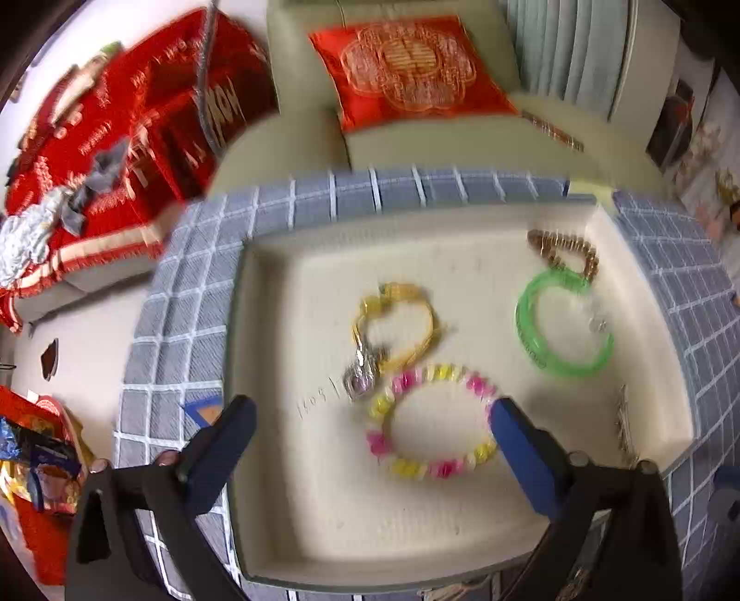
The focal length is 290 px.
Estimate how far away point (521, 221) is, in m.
0.19
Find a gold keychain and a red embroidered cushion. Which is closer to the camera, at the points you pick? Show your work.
Gold keychain: at (360, 376), depth ≈ 15.3 cm
Red embroidered cushion: at (379, 74), depth ≈ 44.6 cm
Depths: 15.3 < 44.6
Closer to the camera: gold keychain
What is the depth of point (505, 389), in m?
0.15
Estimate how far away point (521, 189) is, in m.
0.23
